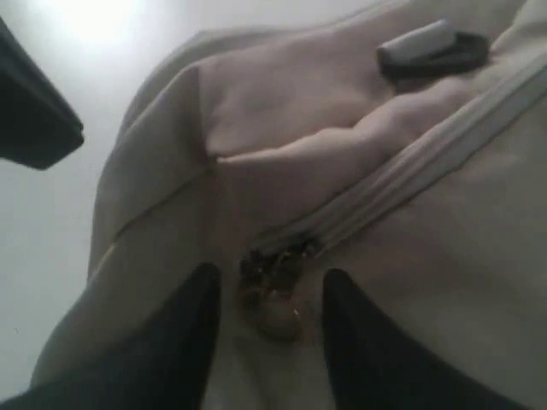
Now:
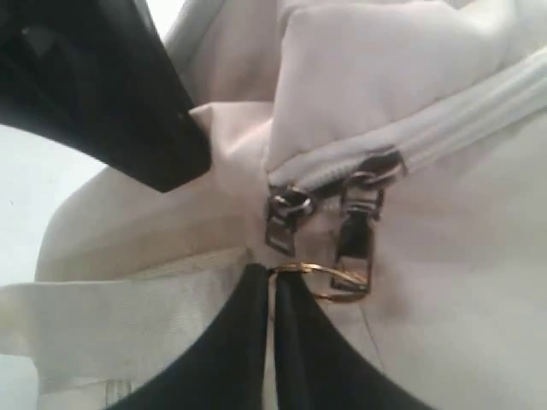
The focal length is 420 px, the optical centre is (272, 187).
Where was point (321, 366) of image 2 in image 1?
on the gripper
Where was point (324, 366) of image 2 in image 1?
on the gripper
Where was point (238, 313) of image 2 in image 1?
on the gripper
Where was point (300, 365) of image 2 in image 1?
on the gripper
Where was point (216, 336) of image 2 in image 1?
on the gripper
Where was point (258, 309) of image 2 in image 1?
on the gripper
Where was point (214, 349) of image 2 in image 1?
on the gripper
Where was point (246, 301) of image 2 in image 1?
on the gripper
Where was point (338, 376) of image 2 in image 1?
on the gripper
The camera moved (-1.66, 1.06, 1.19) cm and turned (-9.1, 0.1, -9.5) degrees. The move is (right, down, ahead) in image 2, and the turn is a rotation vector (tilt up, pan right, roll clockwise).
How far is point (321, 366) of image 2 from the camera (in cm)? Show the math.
Same point in image 1: it moves with the camera, so can't triangulate
Depth by eye ~ 7.1 cm
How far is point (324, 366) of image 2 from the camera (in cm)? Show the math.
Same point in image 1: it moves with the camera, so can't triangulate
Depth by eye ~ 7.2 cm
